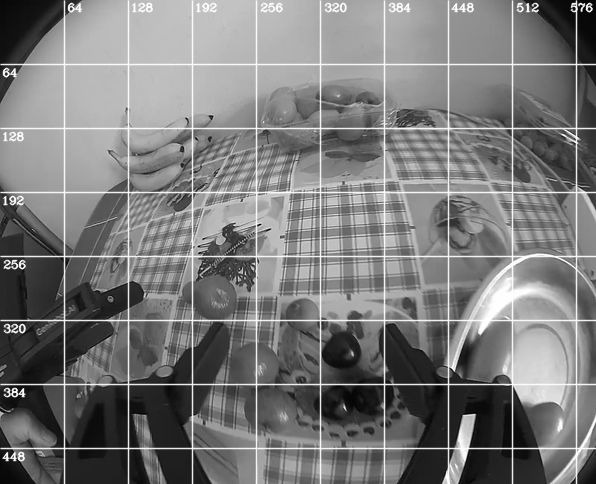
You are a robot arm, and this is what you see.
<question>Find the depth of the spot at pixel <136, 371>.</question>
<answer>19.9 centimeters</answer>
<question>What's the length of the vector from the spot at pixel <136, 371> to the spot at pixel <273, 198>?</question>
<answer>27.3 centimeters</answer>
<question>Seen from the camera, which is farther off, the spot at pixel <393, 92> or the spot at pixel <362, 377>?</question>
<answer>The spot at pixel <393, 92></answer>
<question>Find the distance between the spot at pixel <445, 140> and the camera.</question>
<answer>24.9 centimeters</answer>
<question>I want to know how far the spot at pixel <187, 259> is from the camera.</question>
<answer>25.5 centimeters</answer>
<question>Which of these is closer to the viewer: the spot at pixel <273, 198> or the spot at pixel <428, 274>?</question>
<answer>The spot at pixel <428, 274></answer>
